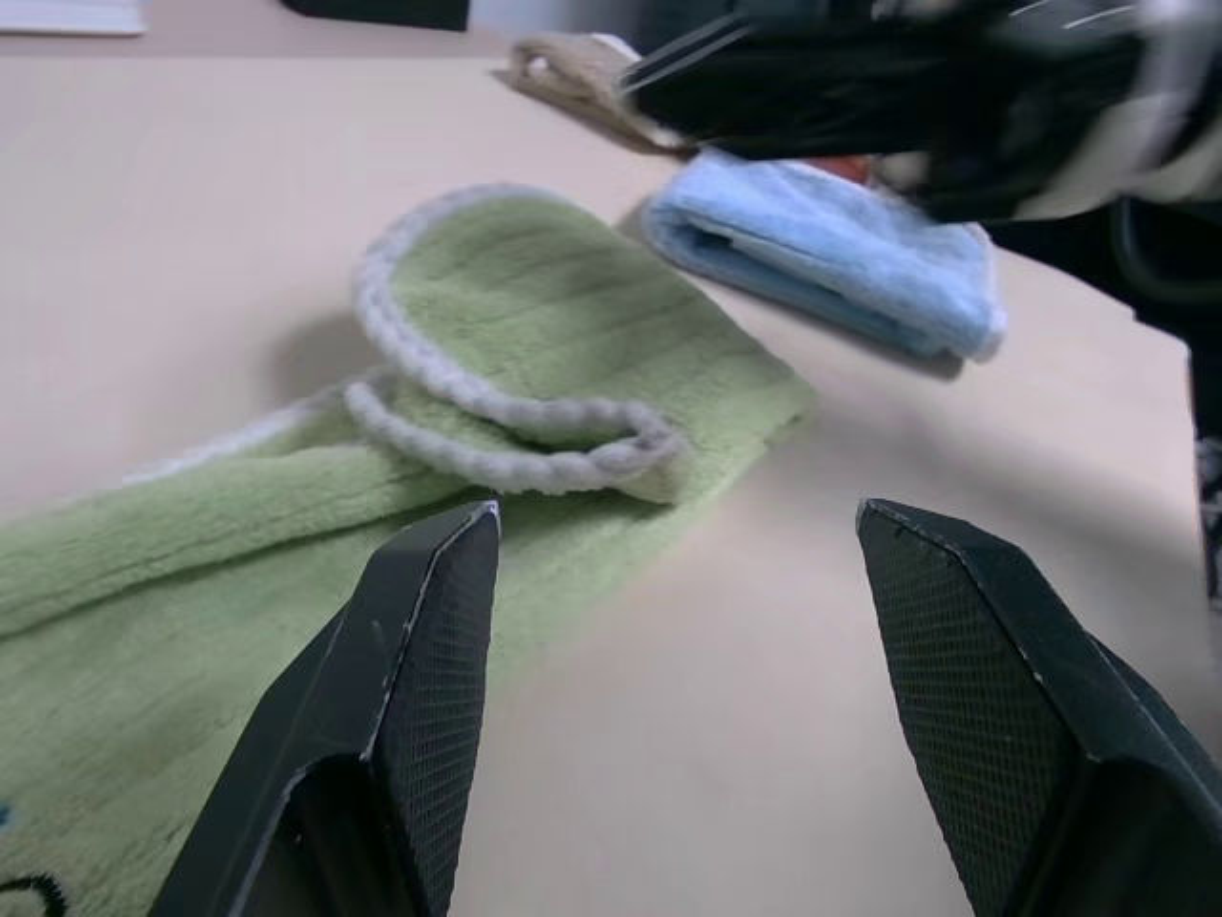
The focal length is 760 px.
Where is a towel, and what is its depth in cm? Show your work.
Location: (829, 247)
Opposite edges: (667, 188), (1003, 312)
Size in pixels = sqrt((1003 - 667)**2 + (312 - 188)**2) = 358 px
Real size ~ 17.3 cm
Depth = focal length * real size / size in pixels = 760 * 17.3 / 358 = 36.7 cm
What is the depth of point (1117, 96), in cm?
18.5
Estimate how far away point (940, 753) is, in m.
0.080
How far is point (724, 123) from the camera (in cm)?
18.5
